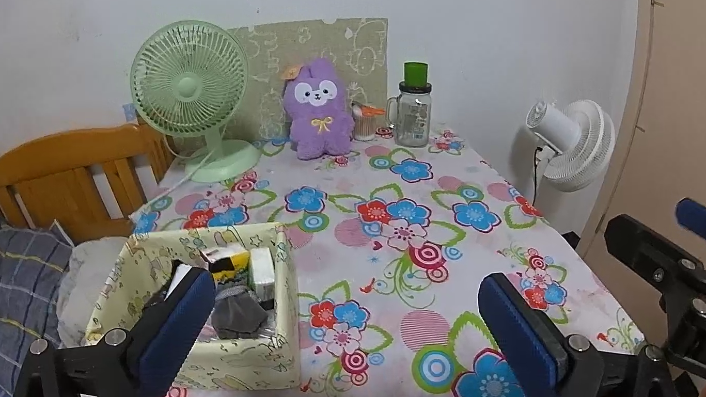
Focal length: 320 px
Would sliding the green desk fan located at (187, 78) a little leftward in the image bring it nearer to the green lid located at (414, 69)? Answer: no
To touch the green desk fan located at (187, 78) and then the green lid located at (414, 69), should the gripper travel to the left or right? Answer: right
